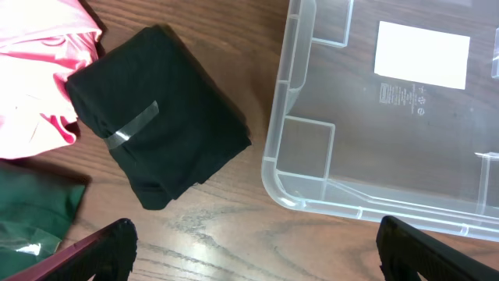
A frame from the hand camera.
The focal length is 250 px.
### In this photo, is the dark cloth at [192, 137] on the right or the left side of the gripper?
left

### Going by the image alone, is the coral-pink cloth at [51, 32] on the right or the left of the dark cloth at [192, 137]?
left

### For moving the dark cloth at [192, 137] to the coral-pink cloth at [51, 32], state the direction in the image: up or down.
up

